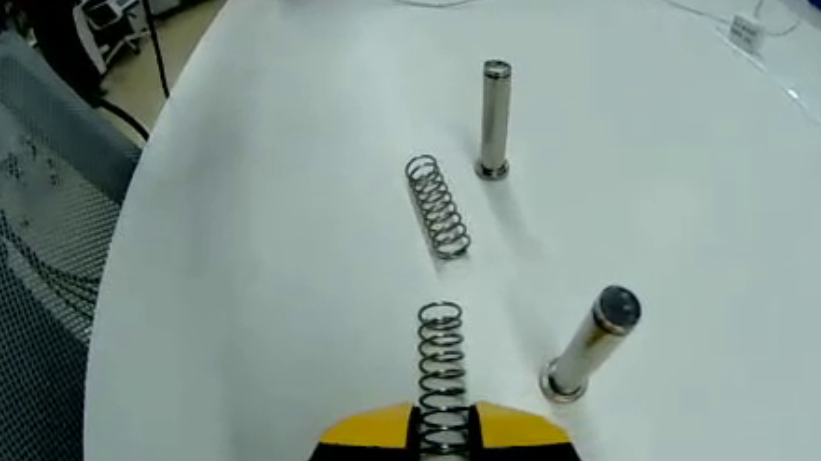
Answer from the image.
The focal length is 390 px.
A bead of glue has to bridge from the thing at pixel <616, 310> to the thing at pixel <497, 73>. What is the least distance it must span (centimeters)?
9.7

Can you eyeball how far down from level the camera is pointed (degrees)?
51

